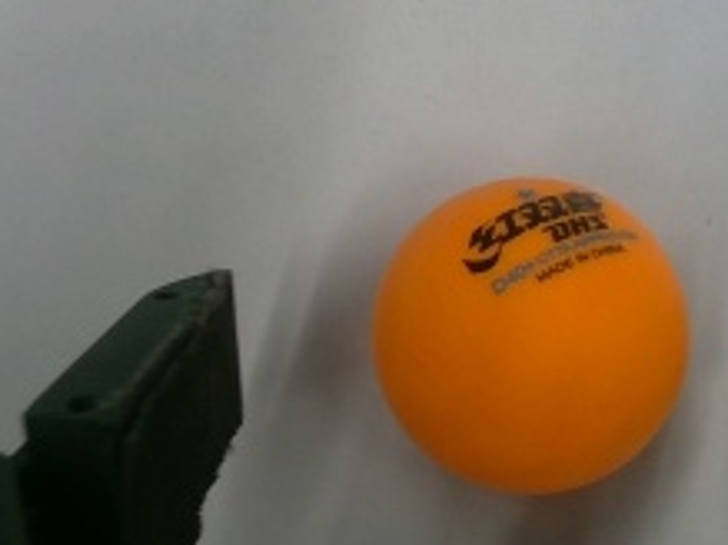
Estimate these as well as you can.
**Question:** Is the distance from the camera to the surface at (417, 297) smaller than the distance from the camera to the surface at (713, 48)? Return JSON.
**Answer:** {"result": true}

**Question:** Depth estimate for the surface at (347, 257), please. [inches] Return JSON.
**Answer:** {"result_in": 4.8}

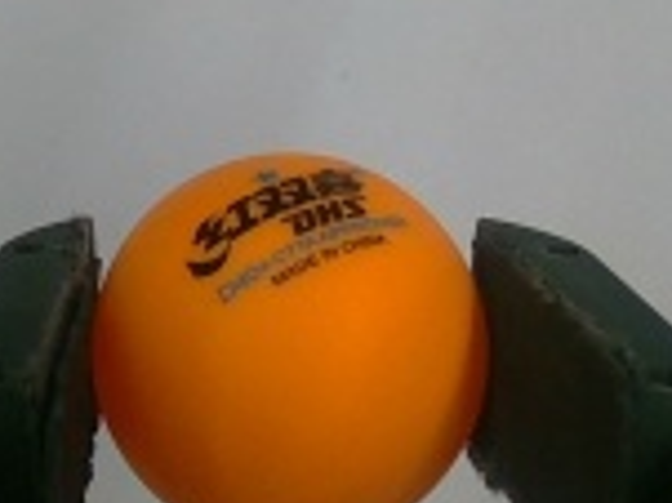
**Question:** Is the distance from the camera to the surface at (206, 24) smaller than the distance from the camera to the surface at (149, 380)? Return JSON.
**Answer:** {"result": false}

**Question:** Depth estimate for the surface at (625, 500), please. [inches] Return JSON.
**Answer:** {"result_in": 2.8}

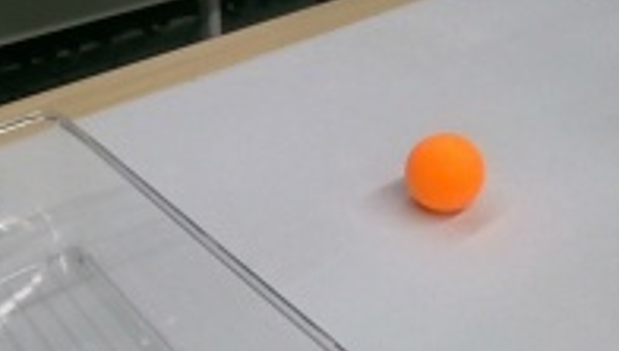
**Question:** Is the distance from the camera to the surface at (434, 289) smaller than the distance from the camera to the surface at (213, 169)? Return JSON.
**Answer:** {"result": true}

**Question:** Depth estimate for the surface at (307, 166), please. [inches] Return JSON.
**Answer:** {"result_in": 16.5}

